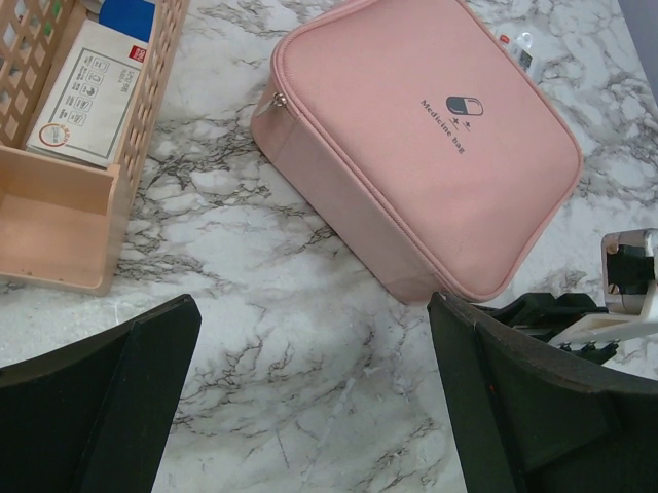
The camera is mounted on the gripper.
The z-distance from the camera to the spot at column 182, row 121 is 34.7 cm.
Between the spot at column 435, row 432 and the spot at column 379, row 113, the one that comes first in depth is the spot at column 379, row 113.
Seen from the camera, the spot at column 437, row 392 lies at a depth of 38.3 cm.
